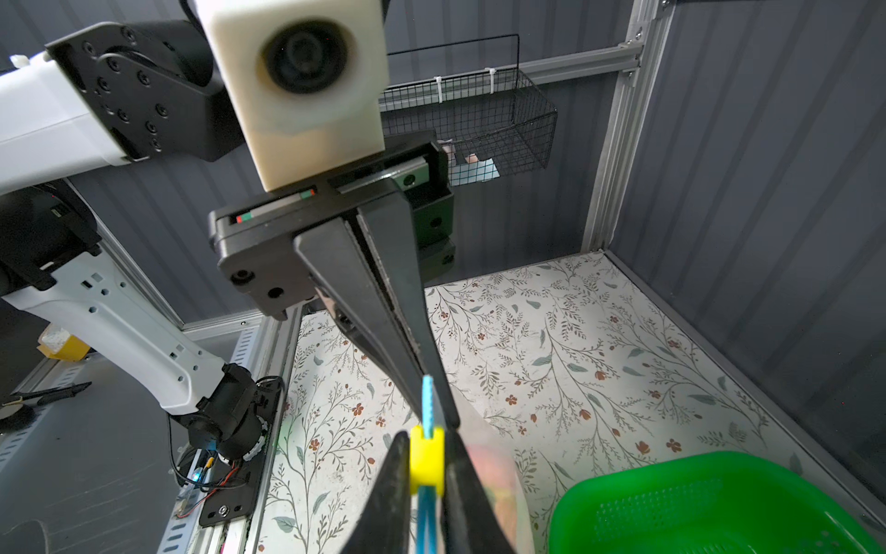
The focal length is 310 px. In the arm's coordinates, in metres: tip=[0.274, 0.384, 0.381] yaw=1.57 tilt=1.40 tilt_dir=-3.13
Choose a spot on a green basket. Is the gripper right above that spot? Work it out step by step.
Green basket: pixel (721, 501)
Going straight down, the gripper lands at: (431, 449)
Error right in the image ≈ 0.279 m
Error up in the image ≈ 0.084 m (measured in the arm's xy plane; from this camera angle, the point appears below the landing spot)
Image right, in the arm's axes = (cos(yaw), sin(yaw)) = (cos(1.57), sin(1.57)) = (0.001, 1.000)
Image up, in the arm's axes = (-sin(yaw), cos(yaw)) = (-1.000, 0.001)
Move = error right × image right + error up × image up = 0.279 × (0.001, 1.000) + 0.084 × (-1.000, 0.001) = (-0.084, 0.279) m
Target = tip + move = (0.274, 0.384) + (-0.084, 0.279) = (0.190, 0.663) m
Distance to move = √((-0.084)² + 0.279²) = 0.291 m
Lined up (within 0.02 m)? 0.291 ≥ 0.02, so no
